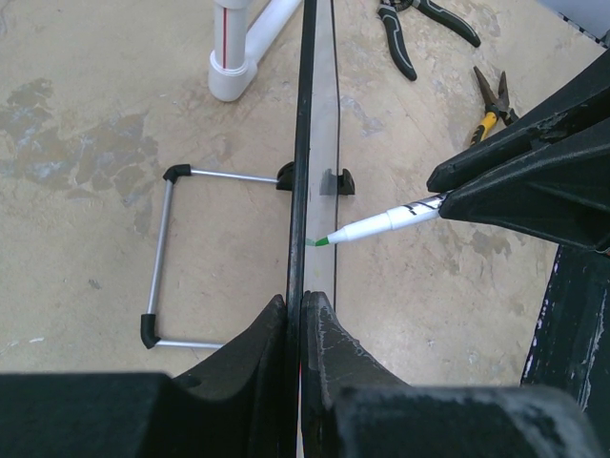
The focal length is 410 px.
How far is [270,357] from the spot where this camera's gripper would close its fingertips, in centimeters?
6.2

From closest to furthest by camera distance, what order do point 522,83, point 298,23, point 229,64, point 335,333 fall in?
point 335,333 < point 229,64 < point 298,23 < point 522,83

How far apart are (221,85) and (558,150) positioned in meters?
0.295

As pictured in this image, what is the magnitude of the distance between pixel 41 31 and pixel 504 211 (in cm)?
42.8

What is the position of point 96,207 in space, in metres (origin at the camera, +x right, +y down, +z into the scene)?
(-0.172, -0.018, 0.344)

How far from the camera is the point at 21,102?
1.179ft

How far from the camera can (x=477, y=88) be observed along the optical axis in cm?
48.7

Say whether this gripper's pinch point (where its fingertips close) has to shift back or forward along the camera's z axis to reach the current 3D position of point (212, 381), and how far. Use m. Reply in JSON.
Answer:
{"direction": "back", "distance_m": 0.077}

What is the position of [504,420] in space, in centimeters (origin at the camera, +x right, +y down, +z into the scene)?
(1.6, 1.5, 3.1)

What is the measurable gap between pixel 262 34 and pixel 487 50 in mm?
297

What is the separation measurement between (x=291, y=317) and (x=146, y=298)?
0.239 meters

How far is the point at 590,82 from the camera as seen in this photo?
0.164 m

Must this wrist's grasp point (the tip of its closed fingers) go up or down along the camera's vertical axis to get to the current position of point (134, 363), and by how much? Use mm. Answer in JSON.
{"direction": "down", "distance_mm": 75}

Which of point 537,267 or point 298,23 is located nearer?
point 537,267

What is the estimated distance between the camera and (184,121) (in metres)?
0.387

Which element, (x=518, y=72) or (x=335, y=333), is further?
(x=518, y=72)

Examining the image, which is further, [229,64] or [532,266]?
[532,266]

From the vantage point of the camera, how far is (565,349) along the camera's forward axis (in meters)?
0.391

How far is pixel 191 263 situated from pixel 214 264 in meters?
0.019

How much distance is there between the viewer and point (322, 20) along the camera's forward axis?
0.643 ft

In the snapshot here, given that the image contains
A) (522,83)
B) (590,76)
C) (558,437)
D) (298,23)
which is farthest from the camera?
(522,83)

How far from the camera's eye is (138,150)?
1.205 feet

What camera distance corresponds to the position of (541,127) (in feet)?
0.553

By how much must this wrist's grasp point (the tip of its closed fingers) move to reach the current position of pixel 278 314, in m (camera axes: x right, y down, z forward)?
(-0.006, -0.001, -0.031)

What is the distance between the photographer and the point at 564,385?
0.378 meters

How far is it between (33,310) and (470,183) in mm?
314

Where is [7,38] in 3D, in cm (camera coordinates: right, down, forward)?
(-26.7, -17.0, 37.7)
